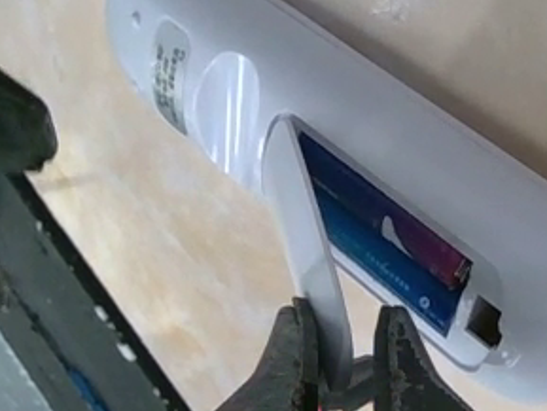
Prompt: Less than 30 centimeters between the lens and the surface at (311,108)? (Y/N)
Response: Y

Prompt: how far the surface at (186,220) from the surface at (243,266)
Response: about 2.6 centimeters

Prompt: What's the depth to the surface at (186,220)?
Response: about 25.7 centimeters

